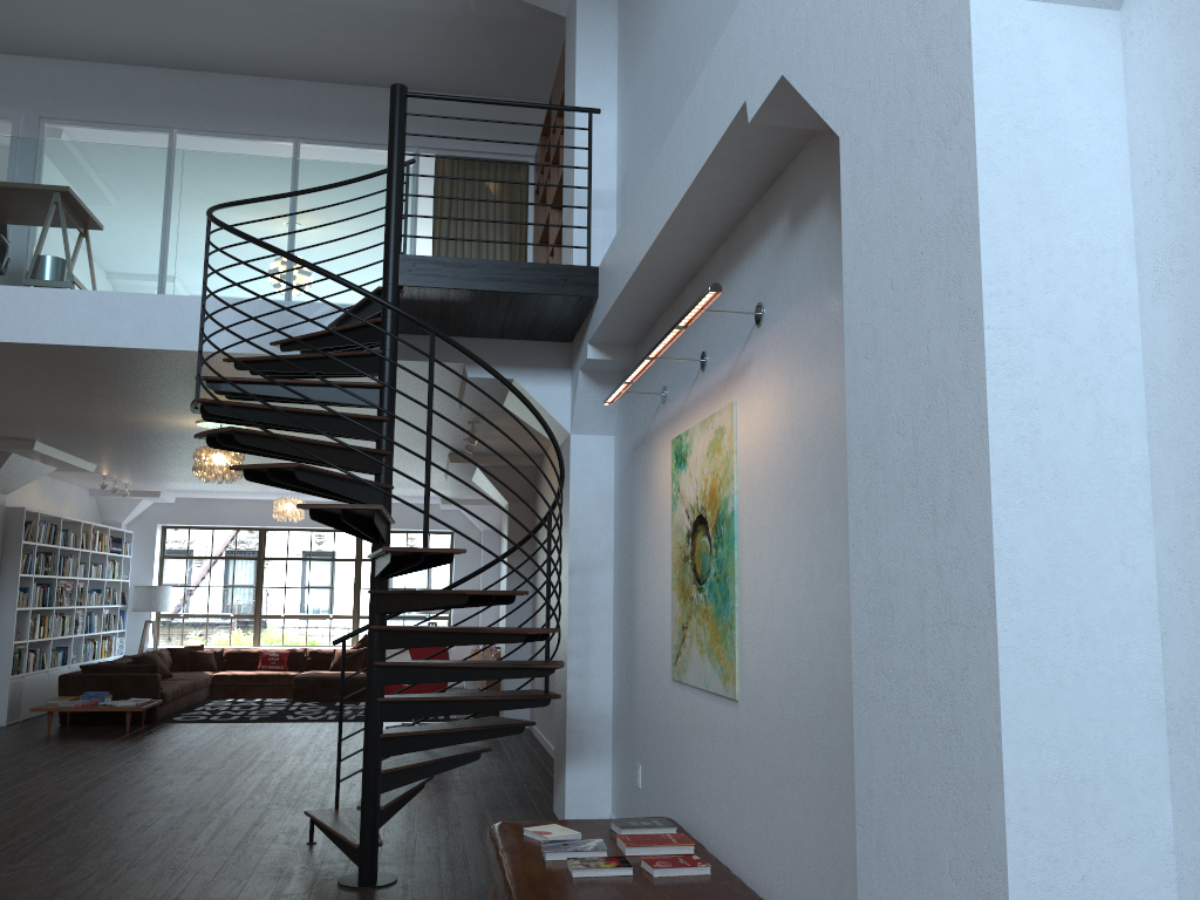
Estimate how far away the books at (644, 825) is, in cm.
451.7
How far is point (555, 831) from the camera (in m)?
4.394
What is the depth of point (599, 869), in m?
3.842
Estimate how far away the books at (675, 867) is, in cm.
387.8
